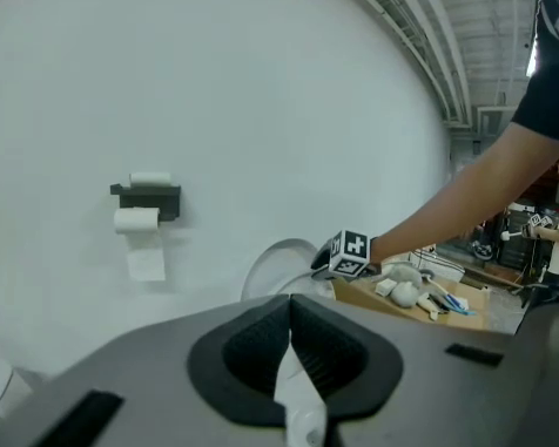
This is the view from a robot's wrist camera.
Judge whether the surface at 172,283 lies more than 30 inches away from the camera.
no
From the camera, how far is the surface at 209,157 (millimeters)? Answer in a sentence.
Looking through the camera, the surface at 209,157 is about 485 millimeters away.
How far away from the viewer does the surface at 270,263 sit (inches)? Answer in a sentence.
The estimated depth of the surface at 270,263 from the camera is 19.1 inches.
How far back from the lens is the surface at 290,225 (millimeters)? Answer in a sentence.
The surface at 290,225 is at a depth of 709 millimeters.
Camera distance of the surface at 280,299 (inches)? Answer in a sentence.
Relative to the camera, the surface at 280,299 sits at a depth of 4.1 inches.
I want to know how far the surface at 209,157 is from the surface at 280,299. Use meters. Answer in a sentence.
The surface at 280,299 lies at a distance from the surface at 209,157 of about 0.496 meters.
